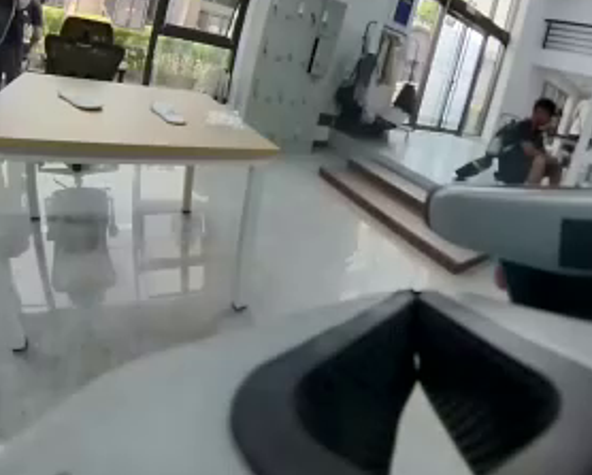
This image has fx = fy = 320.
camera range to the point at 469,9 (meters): 4.137
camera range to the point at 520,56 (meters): 4.984
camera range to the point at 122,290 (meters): 1.430
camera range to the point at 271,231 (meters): 2.078
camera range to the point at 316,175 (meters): 3.079
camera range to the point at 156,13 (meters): 2.830
